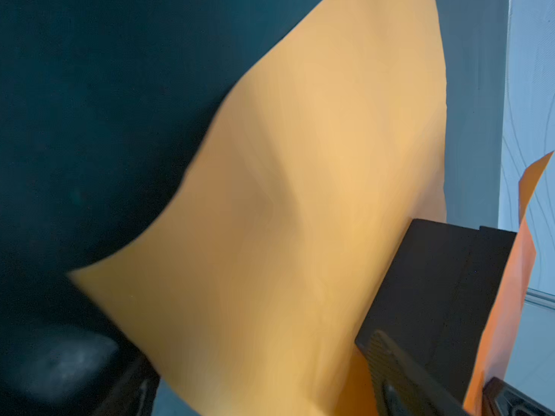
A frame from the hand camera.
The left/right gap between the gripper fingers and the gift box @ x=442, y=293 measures 13.8cm right.
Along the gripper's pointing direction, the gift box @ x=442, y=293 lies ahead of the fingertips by 8.5cm.
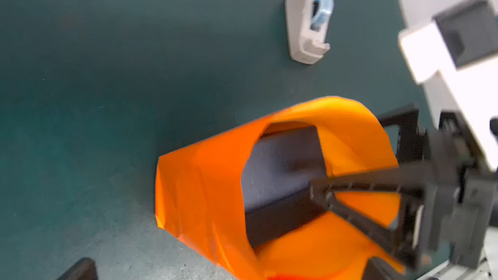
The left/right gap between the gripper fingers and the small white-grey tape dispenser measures 12.2cm right.
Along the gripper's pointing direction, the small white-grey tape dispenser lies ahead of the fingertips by 39.3cm.
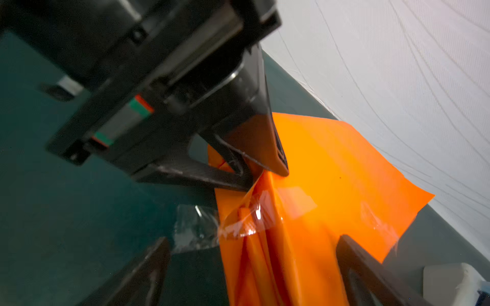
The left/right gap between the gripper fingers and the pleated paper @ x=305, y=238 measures 3.3cm right.
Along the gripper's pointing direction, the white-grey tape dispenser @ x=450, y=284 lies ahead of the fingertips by 6.4cm.
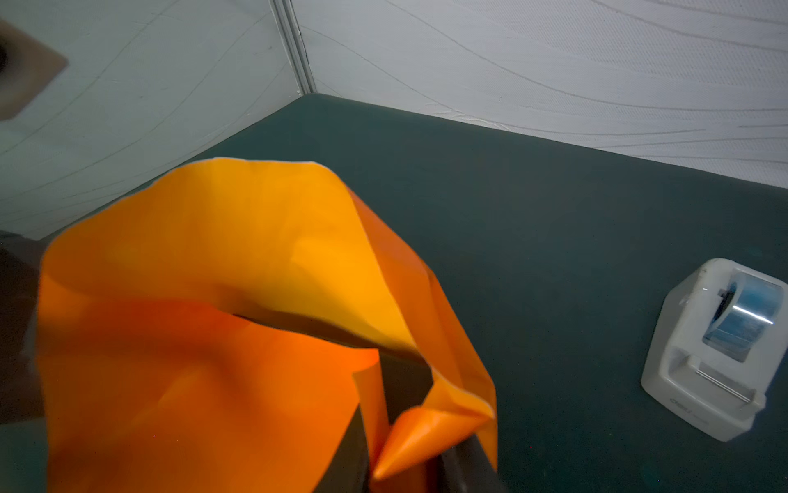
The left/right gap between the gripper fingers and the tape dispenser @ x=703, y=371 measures 20.9cm right.
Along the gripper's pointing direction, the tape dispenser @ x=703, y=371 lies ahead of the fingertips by 7.1cm.
